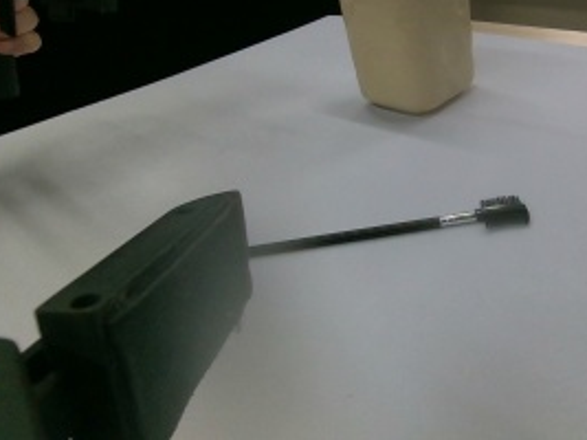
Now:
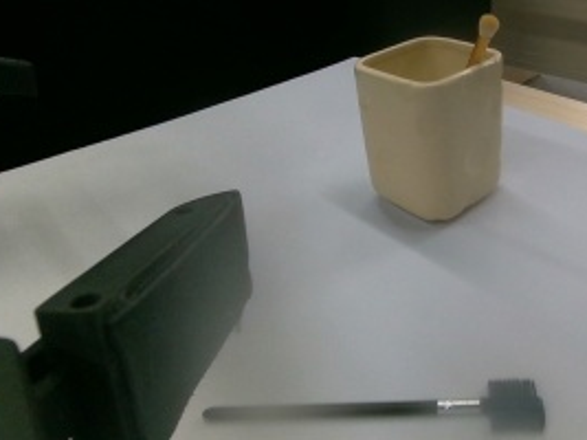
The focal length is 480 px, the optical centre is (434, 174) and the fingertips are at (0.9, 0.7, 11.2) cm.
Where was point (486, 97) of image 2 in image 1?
out of view
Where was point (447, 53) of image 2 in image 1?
out of view
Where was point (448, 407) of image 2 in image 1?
[449, 220]
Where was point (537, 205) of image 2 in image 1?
[514, 94]
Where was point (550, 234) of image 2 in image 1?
[525, 110]
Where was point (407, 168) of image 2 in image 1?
[392, 62]
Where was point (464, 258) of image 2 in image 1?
[450, 134]
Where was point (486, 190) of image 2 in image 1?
[464, 86]
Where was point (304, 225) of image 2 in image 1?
[304, 131]
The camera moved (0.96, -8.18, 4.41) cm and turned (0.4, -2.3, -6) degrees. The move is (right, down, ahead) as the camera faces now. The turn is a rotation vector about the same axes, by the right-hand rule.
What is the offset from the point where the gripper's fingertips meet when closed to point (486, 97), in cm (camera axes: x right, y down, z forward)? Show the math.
Match in image 1: out of view, so can't triangulate
Estimated depth ≈ 32.3 cm
Right of the camera = (x − centre x) × depth / focal length = (486 − 434) × 32.3 / 480 = 3.5 cm
Down from the camera = (y − centre y) × depth / focal length = (97 − 174) × 32.3 / 480 = -5.2 cm
Offset = (right, down, depth) − fingertips = (3.5, -5.2, 32.3) − (0.9, 0.7, 11.2) = (2.6, -5.9, 21.1) cm
Between the fingers? no
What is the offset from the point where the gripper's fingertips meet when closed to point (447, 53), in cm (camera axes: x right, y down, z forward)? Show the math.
Match in image 1: out of view, so can't triangulate
Estimated depth ≈ 36.3 cm
Right of the camera = (x − centre x) × depth / focal length = (447 − 434) × 36.3 / 480 = 1.0 cm
Down from the camera = (y − centre y) × depth / focal length = (53 − 174) × 36.3 / 480 = -9.2 cm
Offset = (right, down, depth) − fingertips = (1.0, -9.2, 36.3) − (0.9, 0.7, 11.2) = (0.1, -9.9, 25.1) cm
Between the fingers? no
